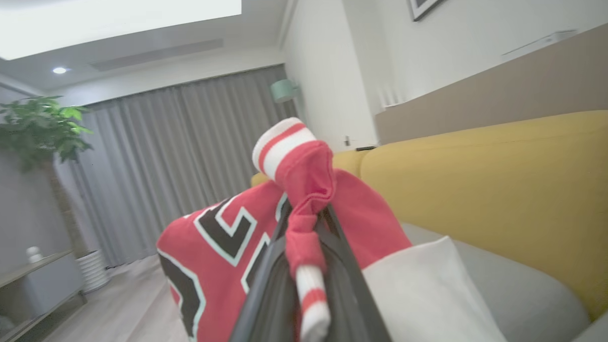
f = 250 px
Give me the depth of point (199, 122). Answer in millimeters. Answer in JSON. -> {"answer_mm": 3328}
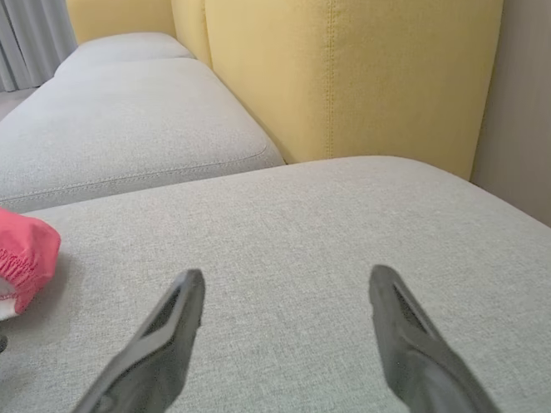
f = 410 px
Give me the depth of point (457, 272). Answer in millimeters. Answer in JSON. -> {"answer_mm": 286}
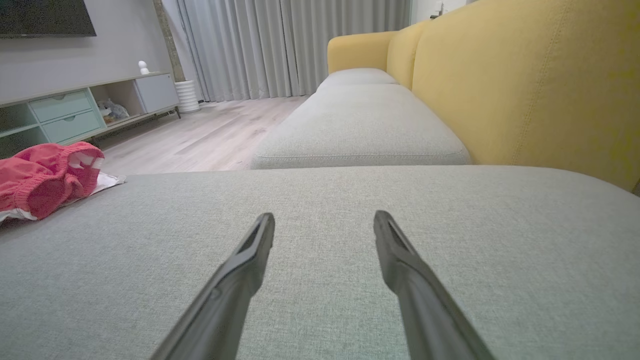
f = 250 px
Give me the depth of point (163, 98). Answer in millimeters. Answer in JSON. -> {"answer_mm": 2552}
